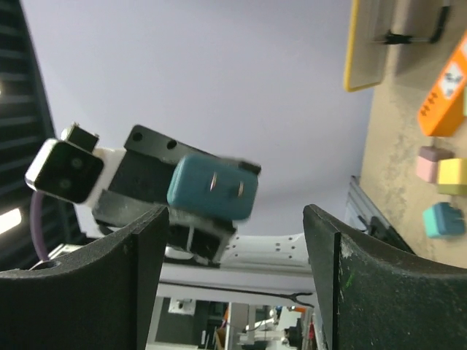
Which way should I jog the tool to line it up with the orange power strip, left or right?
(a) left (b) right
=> (b) right
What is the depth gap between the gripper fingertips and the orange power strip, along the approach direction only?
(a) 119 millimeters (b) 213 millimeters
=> (b) 213 millimeters
